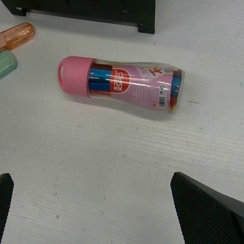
the pink cap located at (75, 77) depth estimate - 28.3 centimeters
lateral gap to the pink cap located at (75, 77) - left: 1.9 centimeters
